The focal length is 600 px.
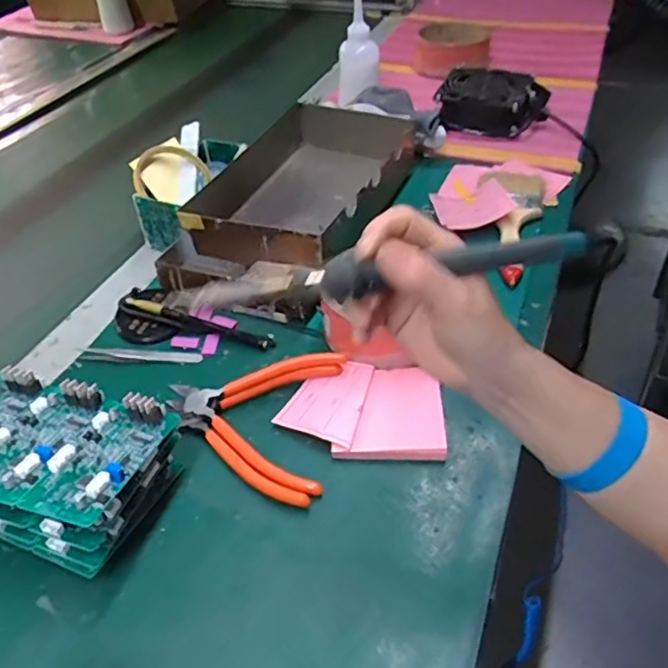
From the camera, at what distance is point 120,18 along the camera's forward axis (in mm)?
1193

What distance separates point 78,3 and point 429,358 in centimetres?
122.0

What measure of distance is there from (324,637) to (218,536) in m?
0.099

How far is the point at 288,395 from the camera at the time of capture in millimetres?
504

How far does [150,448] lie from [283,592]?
5.01 inches

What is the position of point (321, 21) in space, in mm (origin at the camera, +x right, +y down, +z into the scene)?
(-24, -601, 1160)

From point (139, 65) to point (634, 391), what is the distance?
1557mm

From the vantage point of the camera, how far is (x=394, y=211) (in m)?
0.298

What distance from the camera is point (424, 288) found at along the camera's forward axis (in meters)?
0.281

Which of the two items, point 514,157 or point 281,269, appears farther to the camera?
point 514,157

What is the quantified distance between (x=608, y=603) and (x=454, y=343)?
954 mm

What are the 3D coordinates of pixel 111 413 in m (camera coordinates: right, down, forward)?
(-0.154, 0.055, 0.417)

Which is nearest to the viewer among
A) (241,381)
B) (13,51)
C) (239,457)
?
(239,457)

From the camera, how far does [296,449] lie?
1.529 ft

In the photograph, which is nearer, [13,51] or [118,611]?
[118,611]

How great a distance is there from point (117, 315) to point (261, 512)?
0.252 meters

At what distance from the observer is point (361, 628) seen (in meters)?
0.370

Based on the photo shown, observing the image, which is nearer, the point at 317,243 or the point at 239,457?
the point at 239,457

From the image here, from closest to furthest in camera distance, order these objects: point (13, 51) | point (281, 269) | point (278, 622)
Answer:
point (278, 622) → point (281, 269) → point (13, 51)

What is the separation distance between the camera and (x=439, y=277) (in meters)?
0.284

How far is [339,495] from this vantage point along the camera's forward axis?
1.433ft

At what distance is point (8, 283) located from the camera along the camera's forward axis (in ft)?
2.177

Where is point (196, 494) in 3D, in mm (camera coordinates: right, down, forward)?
(-100, 118, 441)
